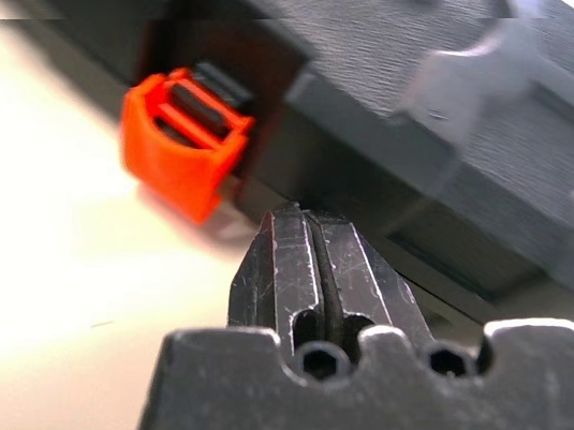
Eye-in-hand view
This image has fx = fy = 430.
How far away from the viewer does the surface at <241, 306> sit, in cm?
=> Estimated at 6.5cm.
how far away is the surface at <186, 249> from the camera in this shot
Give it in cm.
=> 12.2cm from the camera.
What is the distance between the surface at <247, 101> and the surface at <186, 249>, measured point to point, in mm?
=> Somewhere around 47mm.
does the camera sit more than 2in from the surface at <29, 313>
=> yes
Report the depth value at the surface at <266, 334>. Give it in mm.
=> 51mm, roughly.
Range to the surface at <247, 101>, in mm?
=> About 102mm from the camera.
